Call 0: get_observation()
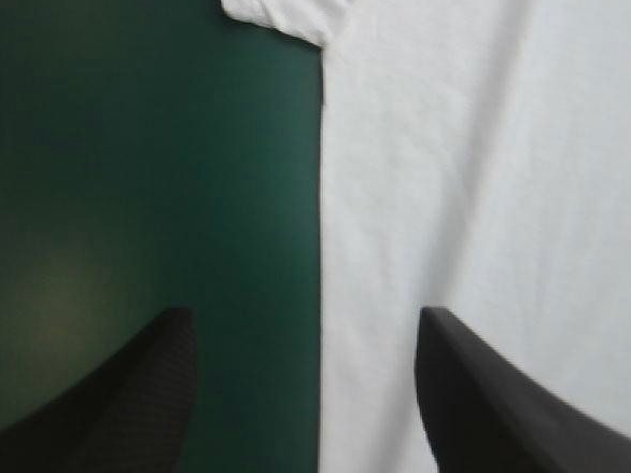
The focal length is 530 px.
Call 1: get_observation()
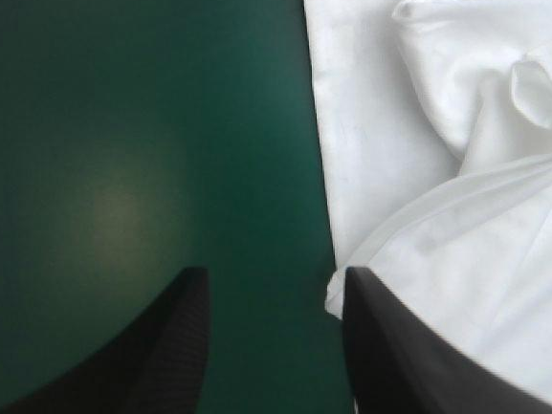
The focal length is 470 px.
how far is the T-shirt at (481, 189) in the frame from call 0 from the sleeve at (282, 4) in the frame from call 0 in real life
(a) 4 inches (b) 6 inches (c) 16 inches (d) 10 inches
b
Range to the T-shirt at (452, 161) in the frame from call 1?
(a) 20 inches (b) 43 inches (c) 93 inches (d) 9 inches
d
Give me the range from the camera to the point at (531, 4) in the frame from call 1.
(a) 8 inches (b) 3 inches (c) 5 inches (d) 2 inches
a
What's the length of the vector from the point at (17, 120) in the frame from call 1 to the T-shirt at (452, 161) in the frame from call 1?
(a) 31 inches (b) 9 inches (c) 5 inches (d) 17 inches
b
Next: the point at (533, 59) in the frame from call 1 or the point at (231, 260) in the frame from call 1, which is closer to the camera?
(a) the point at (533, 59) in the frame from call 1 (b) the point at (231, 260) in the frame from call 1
a
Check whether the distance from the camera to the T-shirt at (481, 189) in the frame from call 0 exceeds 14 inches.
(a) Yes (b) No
b
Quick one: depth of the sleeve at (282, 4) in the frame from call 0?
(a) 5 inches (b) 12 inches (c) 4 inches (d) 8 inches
b
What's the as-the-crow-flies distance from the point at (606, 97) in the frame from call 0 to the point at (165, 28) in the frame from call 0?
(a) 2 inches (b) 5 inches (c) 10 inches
c
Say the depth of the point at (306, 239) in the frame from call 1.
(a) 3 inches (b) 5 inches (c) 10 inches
c
